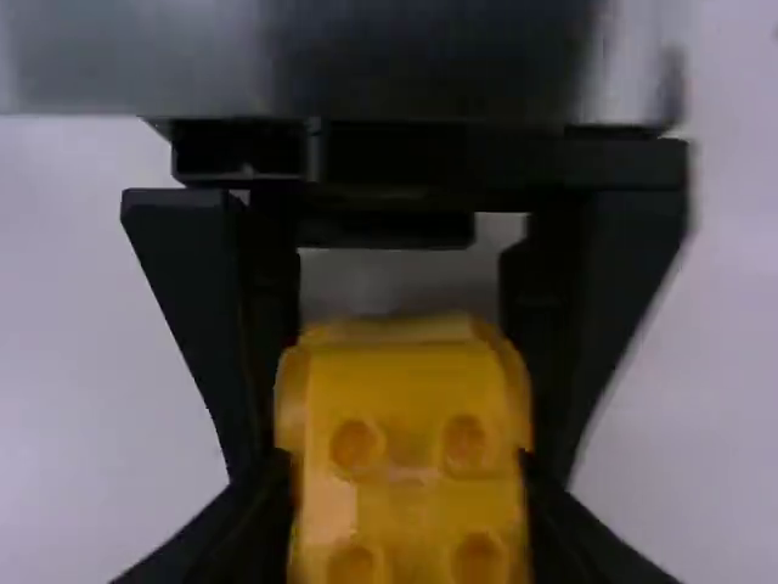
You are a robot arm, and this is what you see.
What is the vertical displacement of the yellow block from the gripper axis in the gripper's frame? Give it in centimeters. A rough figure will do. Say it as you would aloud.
up: two centimetres

